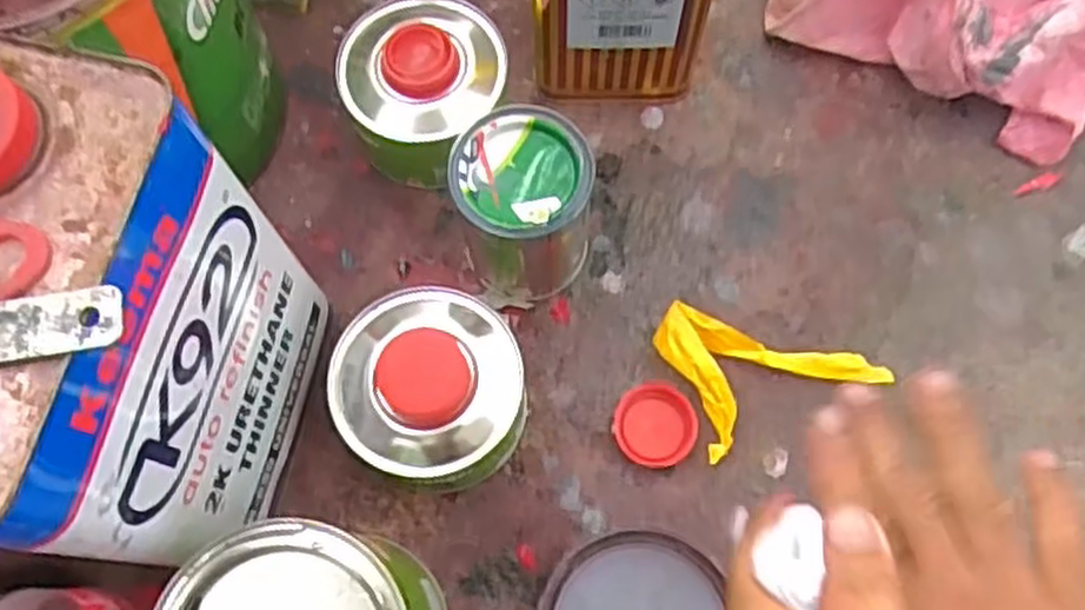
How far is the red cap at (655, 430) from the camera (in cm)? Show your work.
Edges: (611, 425), (699, 425)
True size ≈ 5.0 cm
Size in the image = 699 - 611 = 88 px
Focal length ≈ 900 px
Depth = focal length × true size / size in the image = 900 × 5.0 / 88 = 51.1 cm
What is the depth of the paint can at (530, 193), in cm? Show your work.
Edges: (521, 103), (521, 306)
True size ≈ 11.5 cm
Size in the image = 306 - 103 = 203 px
Depth = focal length × true size / size in the image = 900 × 11.5 / 203 = 51.0 cm
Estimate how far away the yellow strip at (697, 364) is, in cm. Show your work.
Edges: (708, 461), (894, 375)
True size ≈ 11.9 cm
Size in the image = √((894 - 708)² + (461 - 375)²) = 205 px
Depth = focal length × true size / size in the image = 900 × 11.9 / 205 = 52.2 cm
